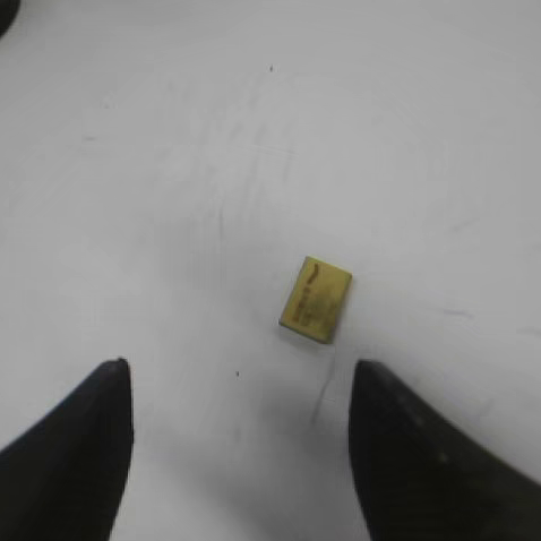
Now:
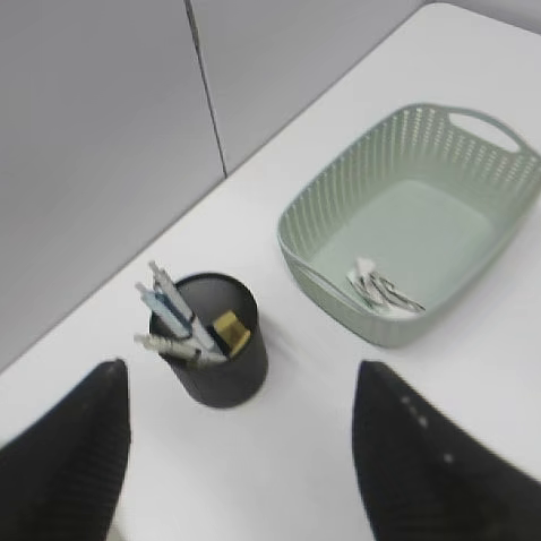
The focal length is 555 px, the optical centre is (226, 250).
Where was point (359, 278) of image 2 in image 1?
out of view
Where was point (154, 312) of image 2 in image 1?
out of view
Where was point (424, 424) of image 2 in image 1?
on the gripper
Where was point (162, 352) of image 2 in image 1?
out of view
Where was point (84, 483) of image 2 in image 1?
on the gripper
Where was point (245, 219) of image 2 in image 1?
out of view
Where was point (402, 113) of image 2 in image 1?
out of view
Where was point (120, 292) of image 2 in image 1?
out of view
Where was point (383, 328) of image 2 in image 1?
out of view
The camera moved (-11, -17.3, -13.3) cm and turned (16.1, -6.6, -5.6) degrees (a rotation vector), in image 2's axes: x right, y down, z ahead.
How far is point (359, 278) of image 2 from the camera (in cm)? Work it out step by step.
Match in image 1: out of view, so can't triangulate
Depth by eye: about 50.8 cm
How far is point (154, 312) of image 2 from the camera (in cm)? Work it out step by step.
Match in image 1: out of view, so can't triangulate
Depth by eye: about 41.7 cm
